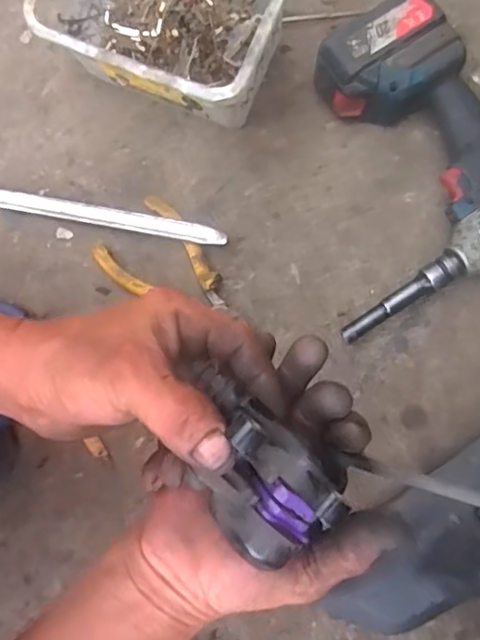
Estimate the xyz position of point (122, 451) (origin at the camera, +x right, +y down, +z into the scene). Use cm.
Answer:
(-9.5, 10.5, 47.8)

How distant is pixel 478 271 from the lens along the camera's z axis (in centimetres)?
45.5

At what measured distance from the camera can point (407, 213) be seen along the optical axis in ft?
1.650

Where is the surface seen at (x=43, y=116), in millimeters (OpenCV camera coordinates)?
(-186, -195, 537)

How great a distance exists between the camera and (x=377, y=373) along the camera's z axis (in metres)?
0.483

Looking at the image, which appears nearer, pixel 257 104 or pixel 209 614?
pixel 209 614

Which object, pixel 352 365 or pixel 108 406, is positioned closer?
pixel 108 406

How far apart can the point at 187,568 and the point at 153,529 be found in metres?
0.026

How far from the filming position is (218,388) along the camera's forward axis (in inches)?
10.81

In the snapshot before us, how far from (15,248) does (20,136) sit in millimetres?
110

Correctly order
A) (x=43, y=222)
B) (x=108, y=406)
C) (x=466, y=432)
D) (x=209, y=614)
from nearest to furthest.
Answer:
(x=108, y=406) < (x=209, y=614) < (x=466, y=432) < (x=43, y=222)

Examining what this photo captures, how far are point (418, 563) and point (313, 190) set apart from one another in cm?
31.5

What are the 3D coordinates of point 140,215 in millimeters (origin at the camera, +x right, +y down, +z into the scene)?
(-87, -93, 499)

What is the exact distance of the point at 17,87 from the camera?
0.544m

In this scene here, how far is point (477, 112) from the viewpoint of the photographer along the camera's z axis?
462 mm

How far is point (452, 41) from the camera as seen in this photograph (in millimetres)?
448

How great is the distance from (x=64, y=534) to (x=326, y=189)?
364 mm

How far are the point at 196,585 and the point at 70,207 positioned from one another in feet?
1.104

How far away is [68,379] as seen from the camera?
0.252 m

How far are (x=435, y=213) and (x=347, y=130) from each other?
0.114 metres

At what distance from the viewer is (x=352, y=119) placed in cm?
51.4

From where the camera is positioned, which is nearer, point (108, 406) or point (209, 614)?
point (108, 406)

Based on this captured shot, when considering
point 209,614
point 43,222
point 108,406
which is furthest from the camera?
point 43,222
